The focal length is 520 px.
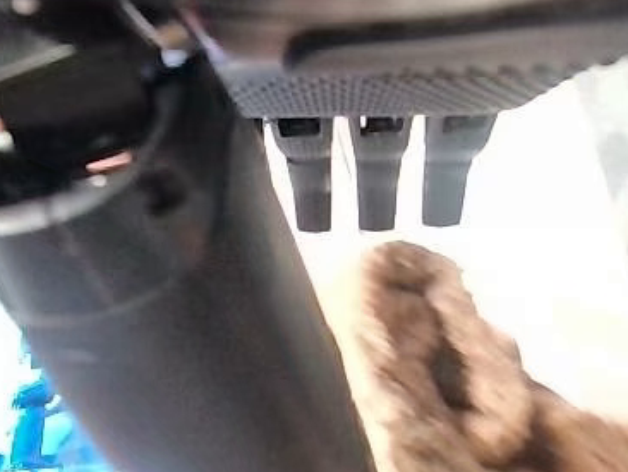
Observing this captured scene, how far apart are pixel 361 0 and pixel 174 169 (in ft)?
0.09

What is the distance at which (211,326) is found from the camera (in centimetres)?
6.5

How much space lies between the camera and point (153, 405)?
0.07m

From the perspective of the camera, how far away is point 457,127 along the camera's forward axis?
11.7 centimetres

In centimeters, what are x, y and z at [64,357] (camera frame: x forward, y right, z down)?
(6.3, -3.0, 1.5)

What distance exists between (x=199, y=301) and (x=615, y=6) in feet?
0.18

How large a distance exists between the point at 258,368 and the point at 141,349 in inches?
0.66

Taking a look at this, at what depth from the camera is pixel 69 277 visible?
0.06 m

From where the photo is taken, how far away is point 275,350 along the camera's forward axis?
0.241 feet

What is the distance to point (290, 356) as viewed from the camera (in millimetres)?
76

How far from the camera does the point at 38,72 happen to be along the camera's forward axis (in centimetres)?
5.5

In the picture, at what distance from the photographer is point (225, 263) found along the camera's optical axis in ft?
0.21

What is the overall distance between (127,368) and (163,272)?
0.01m

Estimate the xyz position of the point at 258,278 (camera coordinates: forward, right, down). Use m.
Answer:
(0.068, -0.007, 0.006)

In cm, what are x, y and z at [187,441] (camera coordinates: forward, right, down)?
(7.0, -1.7, 2.8)

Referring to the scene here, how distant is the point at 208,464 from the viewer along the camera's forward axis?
0.241 ft
